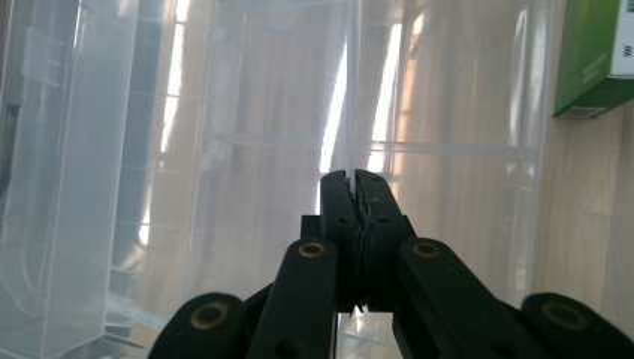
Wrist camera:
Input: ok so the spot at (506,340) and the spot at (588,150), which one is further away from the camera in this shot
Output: The spot at (588,150), by depth.
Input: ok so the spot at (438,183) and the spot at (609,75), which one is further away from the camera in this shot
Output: The spot at (438,183), by depth.
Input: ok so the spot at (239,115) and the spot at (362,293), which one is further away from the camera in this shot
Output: The spot at (239,115), by depth.
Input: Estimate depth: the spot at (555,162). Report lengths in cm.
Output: It's about 24.6 centimetres away.
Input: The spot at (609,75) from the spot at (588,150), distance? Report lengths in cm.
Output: It's about 9.7 centimetres.
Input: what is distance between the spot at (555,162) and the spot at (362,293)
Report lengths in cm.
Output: Estimated: 23.8 centimetres.
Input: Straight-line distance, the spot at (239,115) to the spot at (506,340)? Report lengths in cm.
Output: Around 27.1 centimetres.
